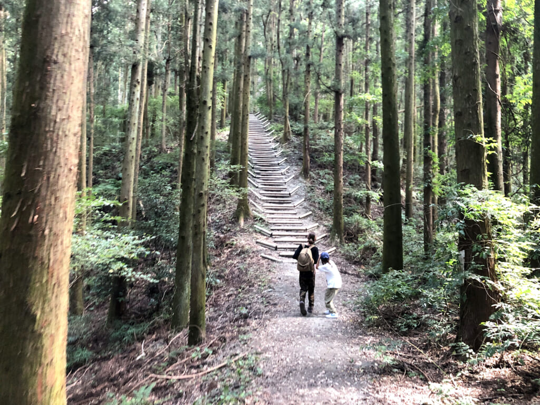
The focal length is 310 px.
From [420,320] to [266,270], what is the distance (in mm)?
5239

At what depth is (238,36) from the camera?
48.2ft

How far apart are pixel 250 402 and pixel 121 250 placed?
393 centimetres

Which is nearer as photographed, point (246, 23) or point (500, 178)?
point (500, 178)

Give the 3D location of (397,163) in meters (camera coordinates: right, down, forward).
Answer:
(3.06, -0.94, 7.39)

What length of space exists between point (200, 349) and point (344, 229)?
8800mm

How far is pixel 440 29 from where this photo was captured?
12.2 metres

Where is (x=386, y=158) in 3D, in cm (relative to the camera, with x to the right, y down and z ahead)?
(281, -105, 743)

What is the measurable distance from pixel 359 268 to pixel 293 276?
8.33 ft

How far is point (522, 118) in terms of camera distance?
8359mm

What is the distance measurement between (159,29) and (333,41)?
1861 centimetres

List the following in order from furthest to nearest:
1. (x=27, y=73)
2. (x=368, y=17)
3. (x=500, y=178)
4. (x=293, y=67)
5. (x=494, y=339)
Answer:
(x=293, y=67) → (x=368, y=17) → (x=500, y=178) → (x=494, y=339) → (x=27, y=73)

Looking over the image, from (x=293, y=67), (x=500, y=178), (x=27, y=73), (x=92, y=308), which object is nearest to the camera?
(x=27, y=73)

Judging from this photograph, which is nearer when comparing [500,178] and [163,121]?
[500,178]

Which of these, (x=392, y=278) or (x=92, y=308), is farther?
(x=92, y=308)

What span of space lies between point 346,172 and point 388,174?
41.5 feet

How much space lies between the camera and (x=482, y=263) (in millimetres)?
3879

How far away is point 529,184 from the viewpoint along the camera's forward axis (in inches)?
251

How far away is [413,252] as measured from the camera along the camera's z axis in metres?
10.5

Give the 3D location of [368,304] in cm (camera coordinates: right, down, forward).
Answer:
(204, 212, 641)

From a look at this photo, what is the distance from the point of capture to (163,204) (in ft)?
34.0

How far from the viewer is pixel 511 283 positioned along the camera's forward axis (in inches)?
147

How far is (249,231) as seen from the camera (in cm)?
1264
